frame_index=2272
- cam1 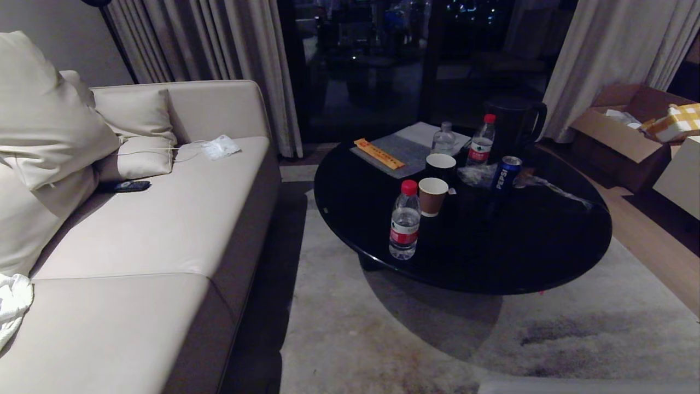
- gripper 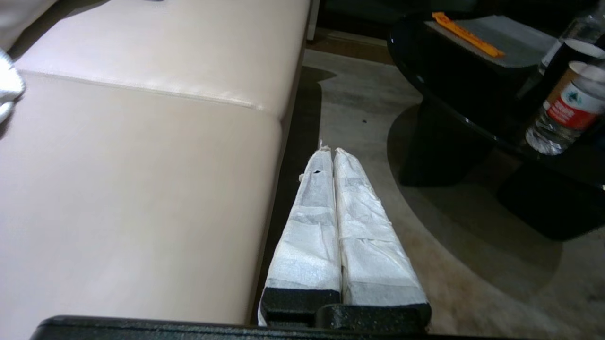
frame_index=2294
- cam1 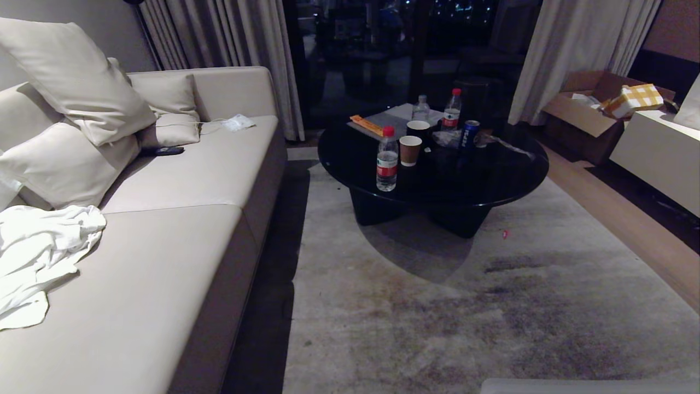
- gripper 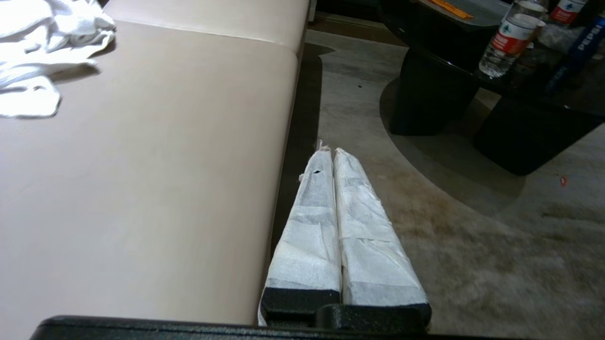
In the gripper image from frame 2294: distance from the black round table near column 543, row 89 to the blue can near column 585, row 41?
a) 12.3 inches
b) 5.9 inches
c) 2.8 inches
a
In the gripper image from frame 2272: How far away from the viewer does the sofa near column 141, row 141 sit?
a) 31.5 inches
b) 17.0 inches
b
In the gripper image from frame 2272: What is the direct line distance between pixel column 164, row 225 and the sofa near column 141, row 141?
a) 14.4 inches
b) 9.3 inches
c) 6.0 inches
c
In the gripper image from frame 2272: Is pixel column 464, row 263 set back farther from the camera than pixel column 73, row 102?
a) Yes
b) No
a
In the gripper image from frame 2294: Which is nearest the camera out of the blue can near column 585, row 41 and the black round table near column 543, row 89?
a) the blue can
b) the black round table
b
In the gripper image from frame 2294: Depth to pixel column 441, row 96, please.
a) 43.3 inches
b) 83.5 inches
a
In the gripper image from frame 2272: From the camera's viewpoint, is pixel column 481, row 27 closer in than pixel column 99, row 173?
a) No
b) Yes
a
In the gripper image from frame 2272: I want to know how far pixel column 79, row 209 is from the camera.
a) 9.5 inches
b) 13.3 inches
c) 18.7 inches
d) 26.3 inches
b
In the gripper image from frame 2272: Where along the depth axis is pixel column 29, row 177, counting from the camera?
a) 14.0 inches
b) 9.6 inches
a
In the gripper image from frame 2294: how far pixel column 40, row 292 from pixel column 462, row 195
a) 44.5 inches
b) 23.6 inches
a
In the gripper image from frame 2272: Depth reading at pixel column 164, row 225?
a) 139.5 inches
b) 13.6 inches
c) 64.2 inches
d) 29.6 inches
b
